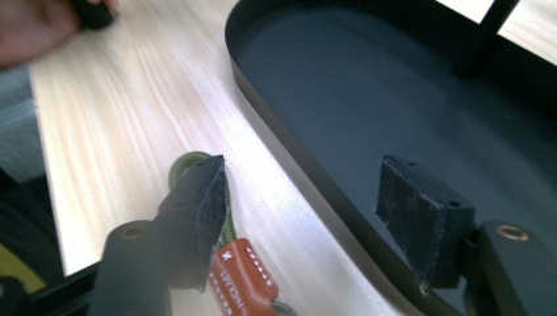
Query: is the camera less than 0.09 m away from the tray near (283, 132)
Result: No.
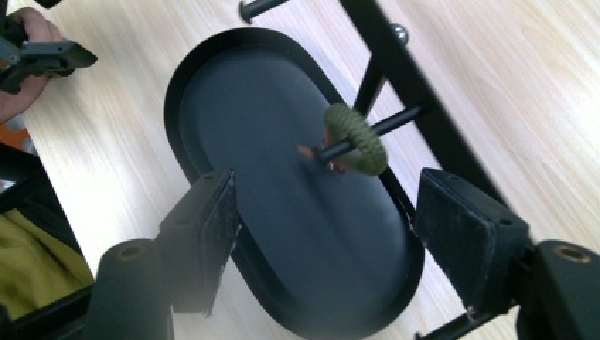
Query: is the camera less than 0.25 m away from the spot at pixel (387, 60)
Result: Yes.
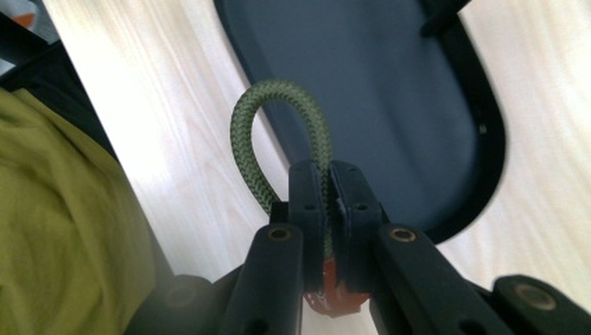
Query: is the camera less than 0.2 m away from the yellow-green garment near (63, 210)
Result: No.
